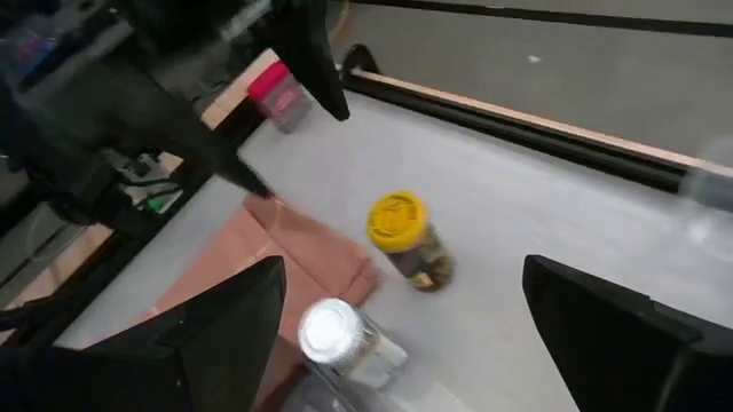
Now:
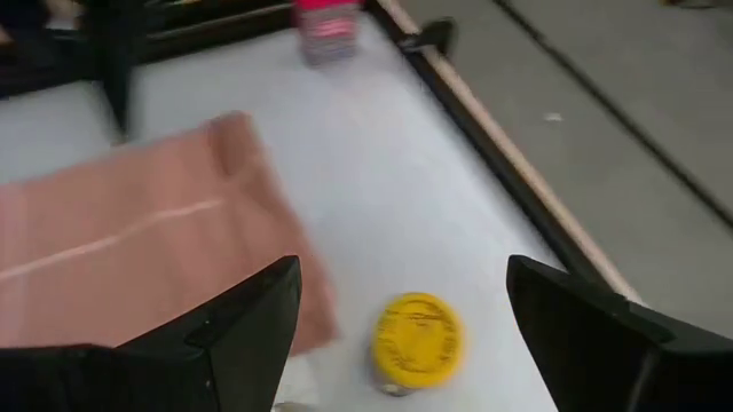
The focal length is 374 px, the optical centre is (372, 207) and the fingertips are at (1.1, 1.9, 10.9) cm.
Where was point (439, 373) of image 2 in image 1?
[412, 228]
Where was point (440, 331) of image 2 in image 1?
[405, 206]
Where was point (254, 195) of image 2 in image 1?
[290, 227]
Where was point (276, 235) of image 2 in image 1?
[315, 242]
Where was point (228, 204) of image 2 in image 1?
[276, 241]
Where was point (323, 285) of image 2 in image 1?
[359, 252]
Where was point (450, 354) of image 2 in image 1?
[415, 214]
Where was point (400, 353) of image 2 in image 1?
[384, 230]
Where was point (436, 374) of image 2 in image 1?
[411, 229]
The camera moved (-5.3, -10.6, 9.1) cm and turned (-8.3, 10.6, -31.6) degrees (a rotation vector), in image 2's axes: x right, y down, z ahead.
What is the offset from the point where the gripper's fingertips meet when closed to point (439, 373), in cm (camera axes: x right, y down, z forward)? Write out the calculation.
In image 1: (412, 228)
Lens distortion: small
With the camera's turn undone = (412, 228) rotated by (8.3, -10.6, 31.6) degrees = (344, 175)
Disparity in y = 175 - 373 = -198 px
Pixels from centre = 175 - 207 = -32 px
Depth = (focal length * move down - pixels from centre * move ahead) / disparity = (374 * (-10.6) - (-32) * 9.1) / (-198) = (-3964.4 - (-291.2)) / (-198) = -3673.2 / (-198) = 18.6 cm
Right of the camera = (x - centre x) * depth / focal length = (439 - 372) * 18.6 / 374 = 3.3 cm
Down from the camera = (y - centre y) * depth / focal length = (373 - 207) * 18.6 / 374 = 8.3 cm
From the fingertips = (right, down, depth) - fingertips = (3.3, 8.3, 18.6) - (1.1, 1.9, 10.9) = (2.2, 6.4, 7.7) cm
Between the fingers? no
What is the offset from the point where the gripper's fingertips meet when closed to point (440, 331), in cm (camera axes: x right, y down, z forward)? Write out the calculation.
In image 1: (405, 206)
Lens distortion: small
With the camera's turn undone = (405, 206) rotated by (8.3, -10.6, 31.6) degrees = (349, 153)
Disparity in y = 153 - 331 = -178 px
Pixels from centre = 153 - 207 = -54 px
Depth = (focal length * move down - pixels from centre * move ahead) / disparity = (374 * (-10.6) - (-54) * 9.1) / (-178) = (-3964.4 - (-491.4)) / (-178) = -3473 / (-178) = 19.5 cm
Right of the camera = (x - centre x) * depth / focal length = (440 - 372) * 19.5 / 374 = 3.5 cm
Down from the camera = (y - centre y) * depth / focal length = (331 - 207) * 19.5 / 374 = 6.5 cm
From the fingertips = (right, down, depth) - fingertips = (3.5, 6.5, 19.5) - (1.1, 1.9, 10.9) = (2.4, 4.6, 8.6) cm
Between the fingers? no
